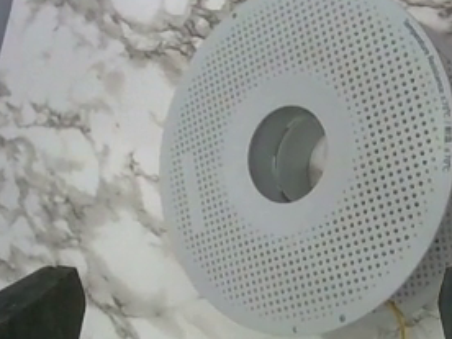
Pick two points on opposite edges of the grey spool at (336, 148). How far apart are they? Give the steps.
Physical size ≈ 19.4 cm
Edges: (211, 302), (429, 35)
Apparent size = sqrt((429 - 211)^2 + (302 - 35)^2) = 345 px
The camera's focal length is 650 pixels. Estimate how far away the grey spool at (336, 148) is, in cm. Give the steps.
Distance from the camera = focal length * physical size / apparent size = 650 * 19.4 / 345 = 36.6 cm
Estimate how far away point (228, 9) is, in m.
0.49
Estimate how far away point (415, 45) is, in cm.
31.8
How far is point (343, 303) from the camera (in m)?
0.33
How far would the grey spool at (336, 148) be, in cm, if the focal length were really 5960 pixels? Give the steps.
Distance from the camera = focal length * physical size / apparent size = 5960 * 19.4 / 345 = 335.1 cm
